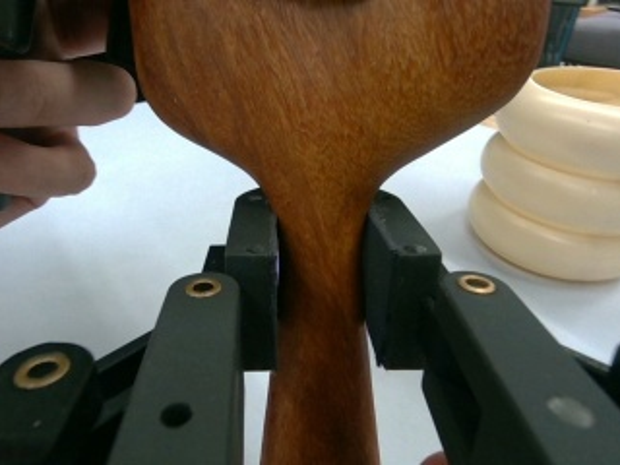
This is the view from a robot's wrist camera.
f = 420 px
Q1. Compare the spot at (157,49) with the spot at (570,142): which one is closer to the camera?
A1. The spot at (157,49).

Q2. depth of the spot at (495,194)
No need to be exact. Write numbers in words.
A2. Ten inches.

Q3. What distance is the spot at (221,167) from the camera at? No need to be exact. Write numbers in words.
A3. Fourteen inches.

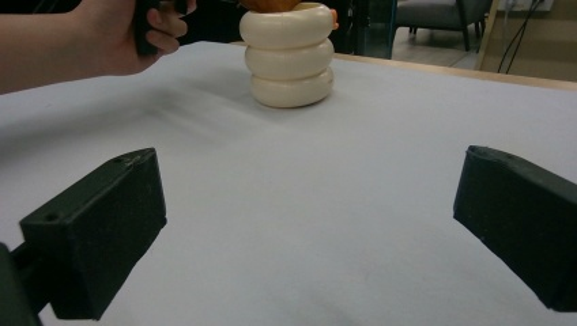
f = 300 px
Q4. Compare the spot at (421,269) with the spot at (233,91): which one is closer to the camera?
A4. The spot at (421,269).

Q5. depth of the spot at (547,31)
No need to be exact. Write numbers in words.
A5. Forty-four inches.

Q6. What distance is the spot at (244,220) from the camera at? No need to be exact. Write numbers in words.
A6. Eight inches.

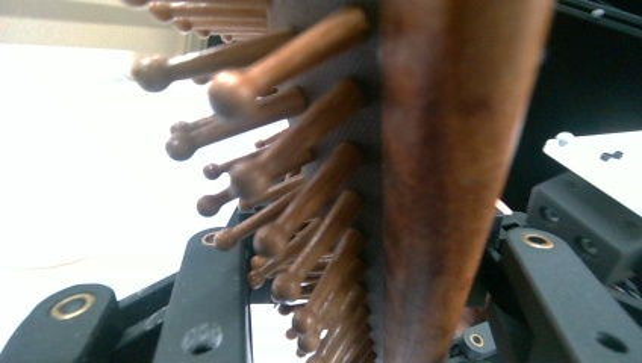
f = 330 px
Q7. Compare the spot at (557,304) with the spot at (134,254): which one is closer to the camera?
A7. The spot at (557,304).

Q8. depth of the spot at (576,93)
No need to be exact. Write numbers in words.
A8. Twenty-eight inches.

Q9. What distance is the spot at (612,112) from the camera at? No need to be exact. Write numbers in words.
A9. Twenty-six inches.

